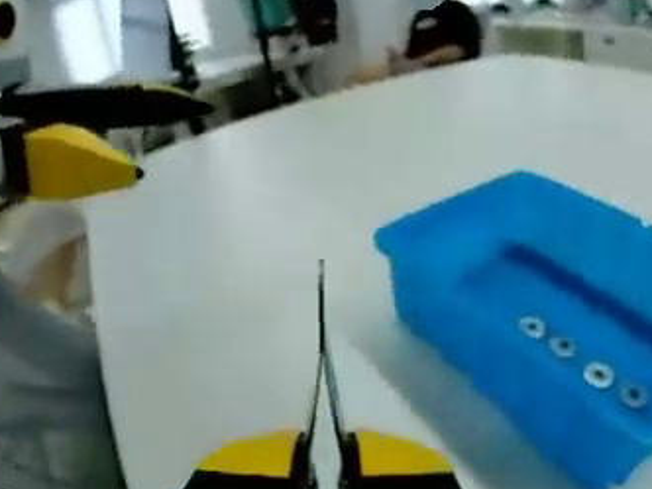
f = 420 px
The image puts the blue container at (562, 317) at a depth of 203 millimeters.
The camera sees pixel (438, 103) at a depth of 642 millimeters.
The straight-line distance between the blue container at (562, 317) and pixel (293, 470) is 185 millimeters.
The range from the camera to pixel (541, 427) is 141 millimeters.
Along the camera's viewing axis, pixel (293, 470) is 80 millimeters out.
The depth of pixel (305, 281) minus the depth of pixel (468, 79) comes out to -503 millimeters.
